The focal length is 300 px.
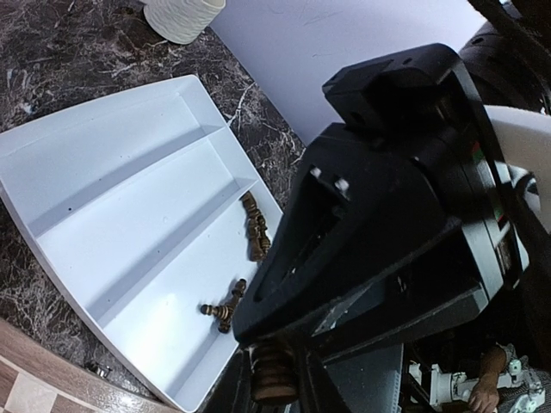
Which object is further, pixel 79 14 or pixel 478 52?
pixel 79 14

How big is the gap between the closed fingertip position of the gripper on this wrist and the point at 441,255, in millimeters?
72

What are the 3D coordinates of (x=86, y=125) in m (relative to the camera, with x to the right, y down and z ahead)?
(-0.176, -0.080, 0.242)

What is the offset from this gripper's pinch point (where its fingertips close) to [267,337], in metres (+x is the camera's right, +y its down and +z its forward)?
(-0.003, -0.010, 0.002)

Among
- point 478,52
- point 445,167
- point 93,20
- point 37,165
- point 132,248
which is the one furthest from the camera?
point 93,20

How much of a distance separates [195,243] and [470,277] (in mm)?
268

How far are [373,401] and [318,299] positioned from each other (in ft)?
1.912

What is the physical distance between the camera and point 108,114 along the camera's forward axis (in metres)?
0.266

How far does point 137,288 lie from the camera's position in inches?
9.40

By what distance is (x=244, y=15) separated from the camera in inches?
20.25

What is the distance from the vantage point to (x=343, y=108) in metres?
0.101

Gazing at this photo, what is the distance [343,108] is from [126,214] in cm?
22.5

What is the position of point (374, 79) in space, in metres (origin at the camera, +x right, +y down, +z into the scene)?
(0.032, -0.038, 0.078)

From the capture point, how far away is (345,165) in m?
0.088

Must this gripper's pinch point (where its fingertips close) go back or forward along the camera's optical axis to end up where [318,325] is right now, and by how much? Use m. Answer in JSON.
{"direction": "forward", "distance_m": 0.025}

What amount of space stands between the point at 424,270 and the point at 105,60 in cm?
36.6

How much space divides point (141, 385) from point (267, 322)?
0.649ft

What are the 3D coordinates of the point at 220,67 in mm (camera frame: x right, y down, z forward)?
(-80, -237, 457)

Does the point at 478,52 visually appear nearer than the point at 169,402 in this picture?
Yes

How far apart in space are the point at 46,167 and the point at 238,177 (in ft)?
0.779

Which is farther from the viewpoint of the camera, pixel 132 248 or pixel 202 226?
pixel 202 226

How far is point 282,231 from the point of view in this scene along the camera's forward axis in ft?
0.358

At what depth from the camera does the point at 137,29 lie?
333 mm

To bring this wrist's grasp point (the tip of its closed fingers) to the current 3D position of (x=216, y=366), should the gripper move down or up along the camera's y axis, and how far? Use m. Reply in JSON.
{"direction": "down", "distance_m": 0.096}

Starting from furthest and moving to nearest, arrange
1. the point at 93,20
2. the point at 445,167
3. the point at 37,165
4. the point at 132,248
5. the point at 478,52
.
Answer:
the point at 93,20 → the point at 132,248 → the point at 37,165 → the point at 478,52 → the point at 445,167

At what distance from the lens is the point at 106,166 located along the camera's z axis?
0.820 feet

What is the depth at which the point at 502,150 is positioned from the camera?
0.071m
